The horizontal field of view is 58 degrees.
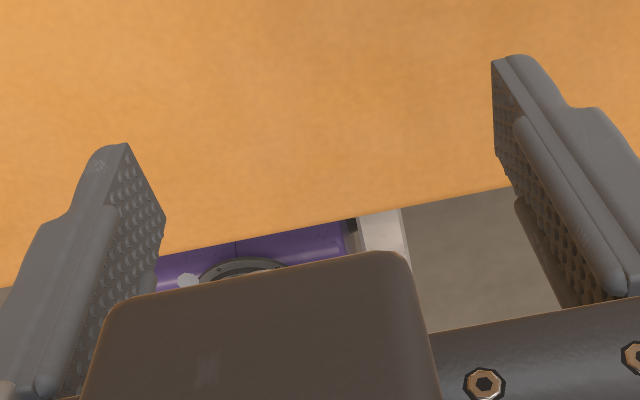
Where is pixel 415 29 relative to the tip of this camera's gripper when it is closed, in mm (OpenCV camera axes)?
(49, -71, 133)

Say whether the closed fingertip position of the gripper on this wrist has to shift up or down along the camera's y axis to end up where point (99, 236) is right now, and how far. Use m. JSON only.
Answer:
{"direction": "down", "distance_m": 0.023}

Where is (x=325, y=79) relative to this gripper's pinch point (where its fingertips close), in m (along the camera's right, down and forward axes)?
(0.004, -0.049, 0.148)

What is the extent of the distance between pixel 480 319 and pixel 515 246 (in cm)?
27.5

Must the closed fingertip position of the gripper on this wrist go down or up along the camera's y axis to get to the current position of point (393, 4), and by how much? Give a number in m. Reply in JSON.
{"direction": "up", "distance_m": 0.080}

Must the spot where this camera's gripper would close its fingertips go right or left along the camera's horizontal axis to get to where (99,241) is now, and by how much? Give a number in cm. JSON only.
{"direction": "left", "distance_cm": 4.5}

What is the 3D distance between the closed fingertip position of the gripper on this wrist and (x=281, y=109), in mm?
163

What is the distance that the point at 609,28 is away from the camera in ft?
0.969

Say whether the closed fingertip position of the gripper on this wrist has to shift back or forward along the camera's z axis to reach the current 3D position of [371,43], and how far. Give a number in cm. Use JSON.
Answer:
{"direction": "forward", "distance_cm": 13.7}

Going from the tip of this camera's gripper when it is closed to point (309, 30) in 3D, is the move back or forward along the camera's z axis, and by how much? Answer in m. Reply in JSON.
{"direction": "forward", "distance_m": 0.131}

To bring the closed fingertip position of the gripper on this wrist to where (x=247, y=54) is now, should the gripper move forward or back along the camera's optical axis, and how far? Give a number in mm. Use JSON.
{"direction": "forward", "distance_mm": 138}

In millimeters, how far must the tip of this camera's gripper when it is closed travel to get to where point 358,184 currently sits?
194

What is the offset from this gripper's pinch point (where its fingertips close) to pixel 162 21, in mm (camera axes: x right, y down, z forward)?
(-75, -72, 125)

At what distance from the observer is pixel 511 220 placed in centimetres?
137.7

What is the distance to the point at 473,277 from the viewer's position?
58.78 inches

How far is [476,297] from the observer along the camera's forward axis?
60.69 inches

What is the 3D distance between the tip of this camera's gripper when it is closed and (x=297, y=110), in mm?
163

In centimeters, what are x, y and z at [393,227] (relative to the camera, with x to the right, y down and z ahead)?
(11.5, 4.3, 91.4)

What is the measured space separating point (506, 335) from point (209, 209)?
300 mm

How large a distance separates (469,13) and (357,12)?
56 millimetres
